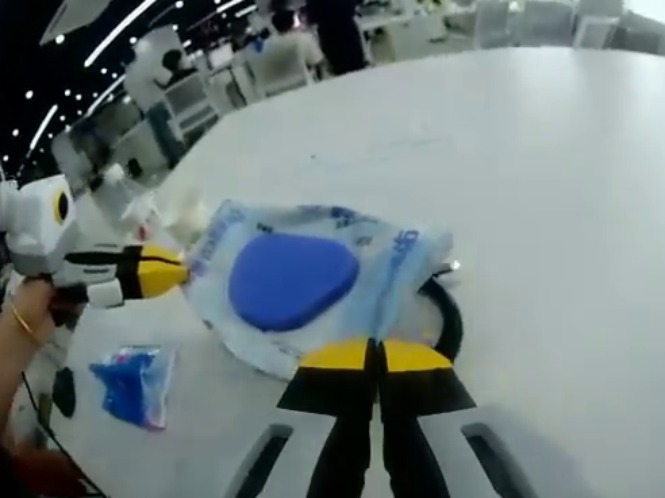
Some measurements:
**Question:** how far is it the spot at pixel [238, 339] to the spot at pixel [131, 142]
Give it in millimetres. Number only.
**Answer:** 4942

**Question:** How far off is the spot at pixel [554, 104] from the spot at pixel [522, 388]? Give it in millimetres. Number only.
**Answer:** 504

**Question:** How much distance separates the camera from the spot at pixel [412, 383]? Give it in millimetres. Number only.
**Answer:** 78

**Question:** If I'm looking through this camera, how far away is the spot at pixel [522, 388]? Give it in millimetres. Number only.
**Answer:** 154

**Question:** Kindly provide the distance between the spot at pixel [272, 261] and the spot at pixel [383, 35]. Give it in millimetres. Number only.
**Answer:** 3187

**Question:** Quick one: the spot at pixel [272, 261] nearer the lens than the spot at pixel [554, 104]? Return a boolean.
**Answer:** true

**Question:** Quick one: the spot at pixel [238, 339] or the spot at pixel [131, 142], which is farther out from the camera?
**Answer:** spot at pixel [131, 142]

